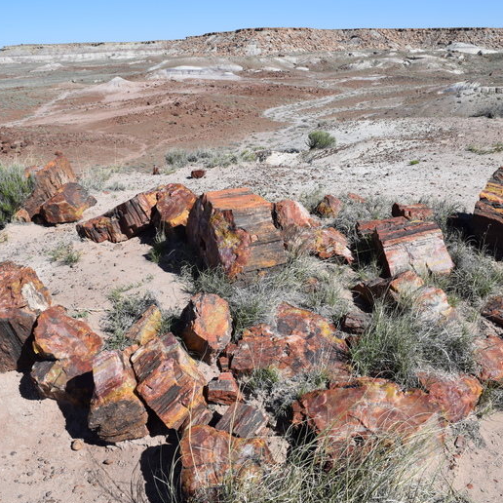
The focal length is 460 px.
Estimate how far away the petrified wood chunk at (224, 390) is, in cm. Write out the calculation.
Edge pixels: (205, 394), (242, 394)
Actual size ≈ 29.0 cm
Apparent size = 242 − 205 = 37 px
Depth = focal length × actual size / apparent size = 460 × 29.0 / 37 = 360.5 cm
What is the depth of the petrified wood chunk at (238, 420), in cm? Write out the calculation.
Edge pixels: (216, 423), (267, 423)
Actual size ≈ 36.7 cm
Apparent size = 267 − 216 = 51 px
Depth = focal length × actual size / apparent size = 460 × 36.7 / 51 = 331.0 cm
